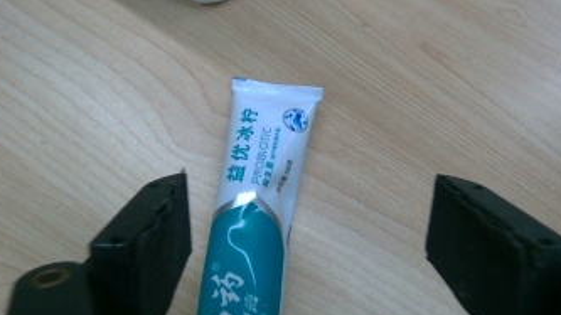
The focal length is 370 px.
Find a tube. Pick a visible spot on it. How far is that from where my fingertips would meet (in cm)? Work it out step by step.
Where the fingertips would meet: pixel (305, 201), depth ~ 11.2 cm
Tube: pixel (273, 108), depth ~ 17.4 cm
Forward = object depth - fingertip depth = 17.4 - 11.2 = 6.2 cm
Right of the fingertips ~ -1.0 cm
Down from the fingertips ~ -4.0 cm
Straight-line distance = sqrt(forward**2 + right**2 + down**2) = sqrt(6.2**2 + (-1.0)**2 + (-4.0)**2) = 7.4 cm
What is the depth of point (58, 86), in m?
0.181
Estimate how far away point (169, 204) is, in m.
0.082
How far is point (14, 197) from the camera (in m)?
0.164
